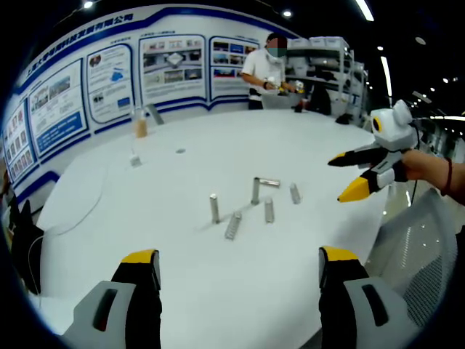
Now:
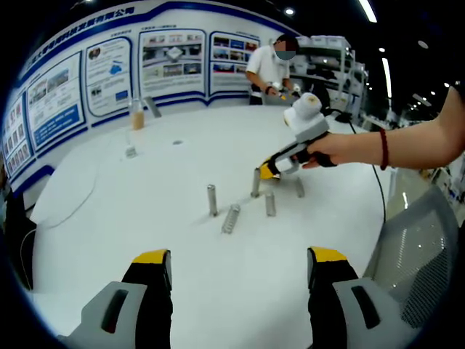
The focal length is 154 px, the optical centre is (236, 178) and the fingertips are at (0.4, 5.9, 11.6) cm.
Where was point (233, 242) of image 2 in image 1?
[236, 248]
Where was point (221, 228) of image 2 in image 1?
[224, 235]
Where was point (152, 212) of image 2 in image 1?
[157, 220]
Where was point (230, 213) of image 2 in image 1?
[232, 220]
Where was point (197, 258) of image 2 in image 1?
[201, 263]
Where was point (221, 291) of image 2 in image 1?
[223, 293]
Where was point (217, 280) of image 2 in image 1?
[220, 283]
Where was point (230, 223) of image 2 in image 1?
[232, 230]
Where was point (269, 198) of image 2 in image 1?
[269, 205]
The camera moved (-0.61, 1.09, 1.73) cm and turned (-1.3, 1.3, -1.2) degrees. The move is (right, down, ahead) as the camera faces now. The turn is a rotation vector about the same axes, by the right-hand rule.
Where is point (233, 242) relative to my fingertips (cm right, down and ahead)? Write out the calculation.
Match in image 1: (236, 248)
Lens distortion: small
With the camera's turn undone = (236, 248) rotated by (1.3, -1.3, 1.2) degrees = (231, 244)
Shift in x = 231 − 233 = -2 px, too small to triangulate
Estimated depth ≈ 20.8 cm
Right of the camera ≈ -0.4 cm
Down from the camera ≈ 9.2 cm
From the fingertips = (right, down, depth) − fingertips = (-0.4, 9.2, 20.8) − (0.4, 5.9, 11.6) = (-0.8, 3.3, 9.2) cm
Between the fingers? no
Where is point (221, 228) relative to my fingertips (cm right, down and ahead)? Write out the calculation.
Match in image 1: (224, 235)
Lens distortion: small
With the camera's turn undone = (224, 235) rotated by (1.3, -1.3, 1.2) degrees = (219, 231)
Shift in y = 231 − 228 = 3 px, too small to triangulate
Estimated depth ≈ 22.7 cm
Right of the camera ≈ -2.2 cm
Down from the camera ≈ 7.7 cm
From the fingertips = (right, down, depth) − fingertips = (-2.2, 7.7, 22.7) − (0.4, 5.9, 11.6) = (-2.6, 1.8, 11.1) cm
Between the fingers? no
